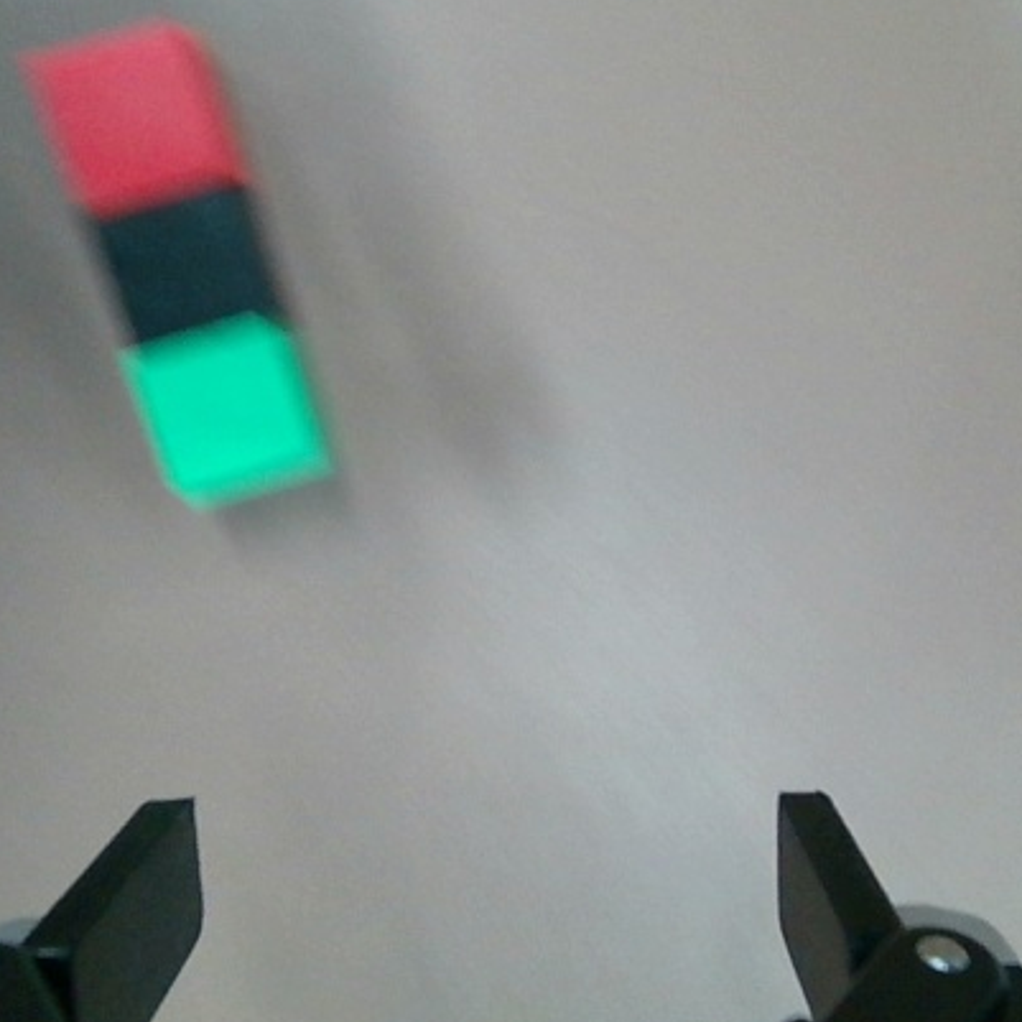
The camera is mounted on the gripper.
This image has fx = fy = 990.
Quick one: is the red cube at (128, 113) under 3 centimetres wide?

No.

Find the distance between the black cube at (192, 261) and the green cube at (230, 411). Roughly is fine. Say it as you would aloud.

Four centimetres.

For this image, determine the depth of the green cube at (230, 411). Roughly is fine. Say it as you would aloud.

Twenty-three centimetres.

